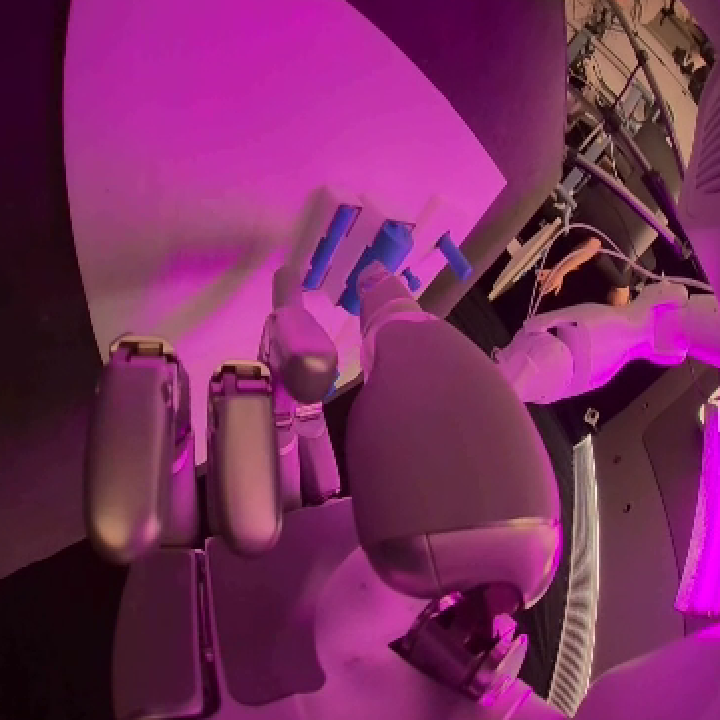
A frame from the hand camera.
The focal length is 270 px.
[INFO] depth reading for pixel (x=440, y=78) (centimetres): 11
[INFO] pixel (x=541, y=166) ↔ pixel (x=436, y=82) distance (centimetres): 37
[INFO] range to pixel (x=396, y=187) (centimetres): 16
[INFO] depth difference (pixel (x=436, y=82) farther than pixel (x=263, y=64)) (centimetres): 5
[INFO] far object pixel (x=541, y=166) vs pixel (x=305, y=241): pixel (x=541, y=166)
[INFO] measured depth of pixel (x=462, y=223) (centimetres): 29
